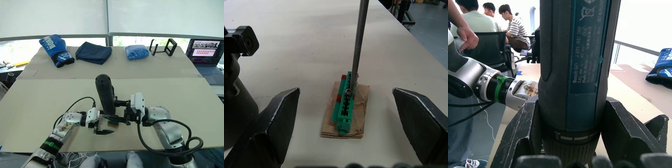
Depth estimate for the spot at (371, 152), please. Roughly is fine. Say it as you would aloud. seventy-nine millimetres
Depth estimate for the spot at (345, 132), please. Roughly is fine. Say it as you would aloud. eighty-seven millimetres
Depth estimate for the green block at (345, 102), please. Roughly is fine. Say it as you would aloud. ninety-one millimetres
